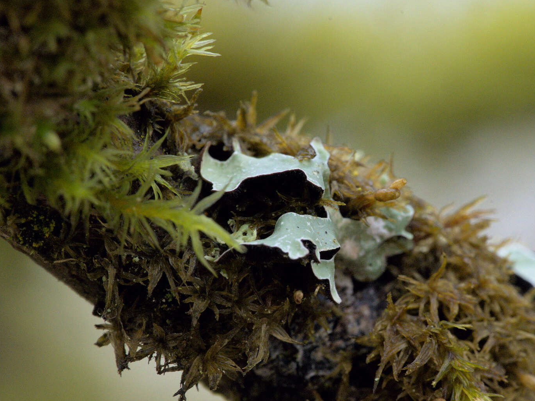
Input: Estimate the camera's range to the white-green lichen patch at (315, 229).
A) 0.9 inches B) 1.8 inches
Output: B) 1.8 inches
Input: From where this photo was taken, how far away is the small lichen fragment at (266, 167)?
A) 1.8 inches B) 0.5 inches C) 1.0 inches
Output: A) 1.8 inches
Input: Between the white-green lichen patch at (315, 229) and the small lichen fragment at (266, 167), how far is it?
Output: 0.3 inches
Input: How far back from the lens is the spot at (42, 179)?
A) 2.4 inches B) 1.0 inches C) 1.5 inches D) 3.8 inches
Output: C) 1.5 inches
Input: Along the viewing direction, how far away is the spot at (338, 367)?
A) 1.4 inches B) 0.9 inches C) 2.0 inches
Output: C) 2.0 inches
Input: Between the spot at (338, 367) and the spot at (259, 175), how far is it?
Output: 0.7 inches
